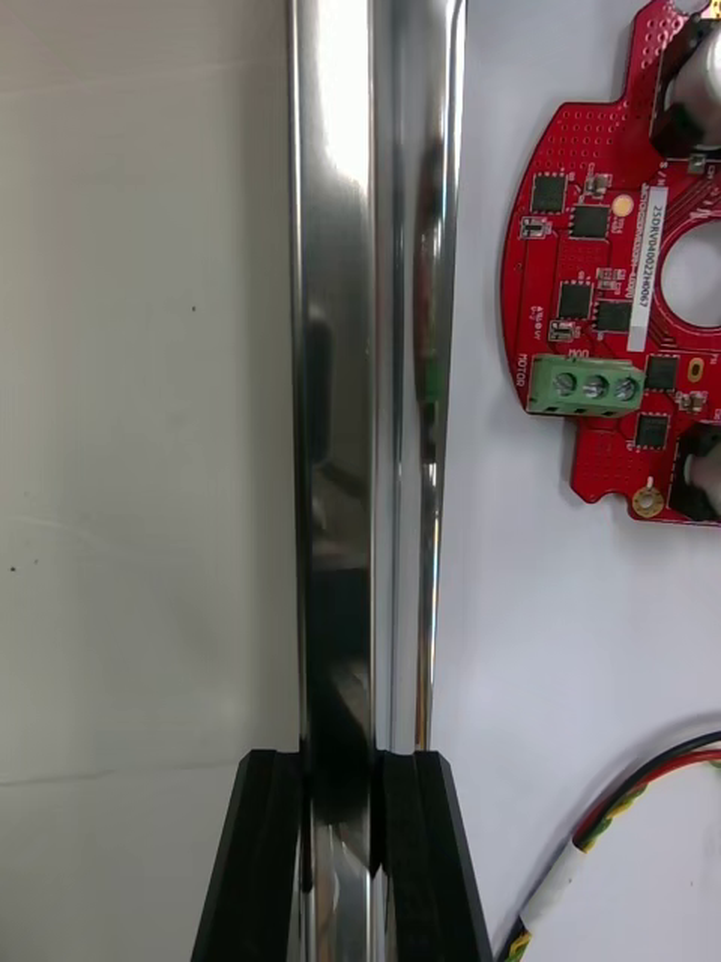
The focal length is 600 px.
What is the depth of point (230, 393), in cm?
10.8
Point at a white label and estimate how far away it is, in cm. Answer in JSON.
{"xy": [657, 199], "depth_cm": 10.1}
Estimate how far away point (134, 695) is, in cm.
11.9
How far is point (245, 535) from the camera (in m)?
0.114
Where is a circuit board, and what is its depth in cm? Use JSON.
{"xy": [589, 238], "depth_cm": 10.3}
